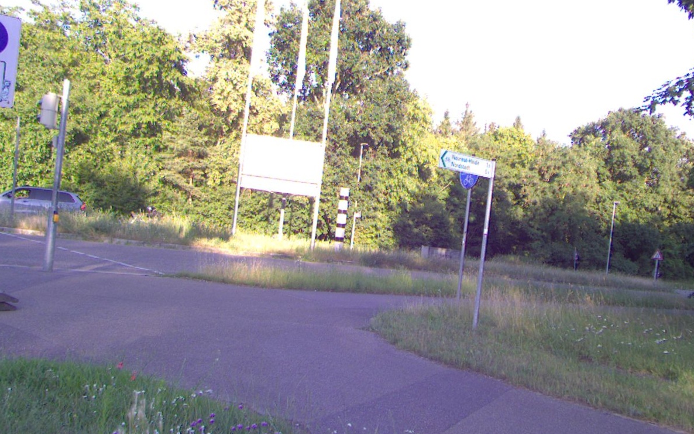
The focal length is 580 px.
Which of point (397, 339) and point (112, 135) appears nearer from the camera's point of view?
point (397, 339)

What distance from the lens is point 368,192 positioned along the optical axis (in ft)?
163

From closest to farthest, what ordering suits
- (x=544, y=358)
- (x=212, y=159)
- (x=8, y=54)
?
(x=8, y=54) < (x=544, y=358) < (x=212, y=159)

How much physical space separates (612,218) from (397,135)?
28461 mm

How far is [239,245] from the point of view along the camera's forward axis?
22.1 m

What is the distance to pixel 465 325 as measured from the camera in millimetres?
8785

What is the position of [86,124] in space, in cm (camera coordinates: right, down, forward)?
(-1864, -633, 4334)

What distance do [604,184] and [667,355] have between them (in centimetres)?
6797

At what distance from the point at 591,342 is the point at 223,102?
40086mm

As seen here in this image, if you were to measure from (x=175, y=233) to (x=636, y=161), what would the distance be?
66822 millimetres

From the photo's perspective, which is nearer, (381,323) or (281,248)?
(381,323)

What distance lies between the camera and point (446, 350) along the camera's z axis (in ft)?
23.3

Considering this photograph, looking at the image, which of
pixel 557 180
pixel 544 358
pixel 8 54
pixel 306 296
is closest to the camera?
pixel 8 54

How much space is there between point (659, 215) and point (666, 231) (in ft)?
11.2

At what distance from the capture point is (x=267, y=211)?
149ft

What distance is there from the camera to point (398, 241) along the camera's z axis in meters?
50.7

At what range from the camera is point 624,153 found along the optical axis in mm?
68328

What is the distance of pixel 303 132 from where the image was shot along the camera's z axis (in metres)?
46.4

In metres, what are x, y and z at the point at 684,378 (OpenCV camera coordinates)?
(4.13, 1.90, 6.71)

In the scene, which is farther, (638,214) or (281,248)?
(638,214)

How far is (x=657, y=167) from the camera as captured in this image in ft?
225

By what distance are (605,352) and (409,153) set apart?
47472mm

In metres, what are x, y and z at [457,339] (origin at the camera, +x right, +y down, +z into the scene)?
(1.53, 1.63, 7.83)
